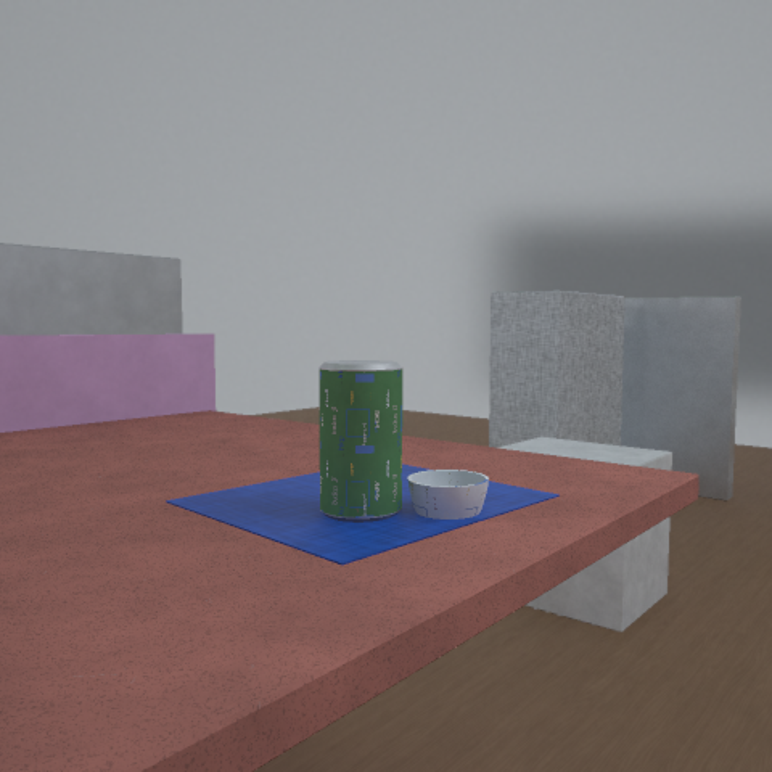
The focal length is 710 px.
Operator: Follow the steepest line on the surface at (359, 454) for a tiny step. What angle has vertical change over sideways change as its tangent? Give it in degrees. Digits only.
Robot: 90
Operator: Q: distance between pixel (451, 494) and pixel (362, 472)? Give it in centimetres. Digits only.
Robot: 7.1
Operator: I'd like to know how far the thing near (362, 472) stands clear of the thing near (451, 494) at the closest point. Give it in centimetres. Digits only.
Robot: 0.5
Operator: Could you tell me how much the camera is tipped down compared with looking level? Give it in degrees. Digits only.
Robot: 5
